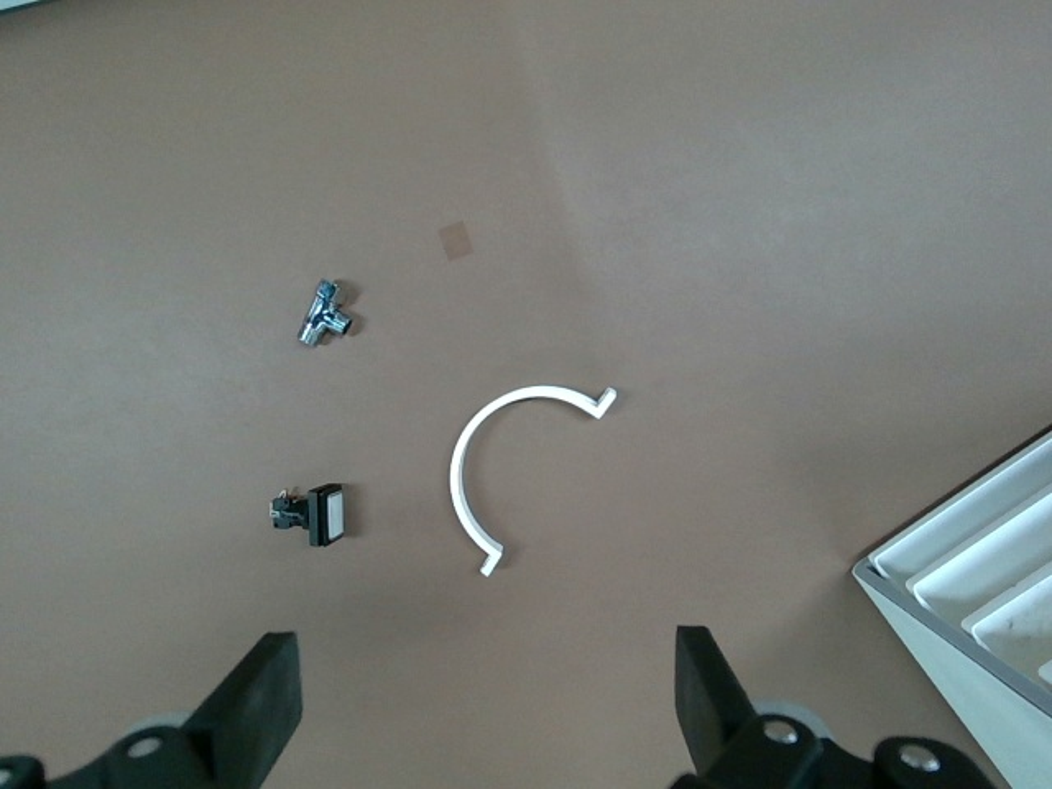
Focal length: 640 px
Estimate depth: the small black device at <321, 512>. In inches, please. 21.9 inches
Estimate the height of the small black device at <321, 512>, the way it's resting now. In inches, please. 1.2 inches
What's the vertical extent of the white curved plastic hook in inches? 0.8 inches
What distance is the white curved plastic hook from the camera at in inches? 21.8 inches
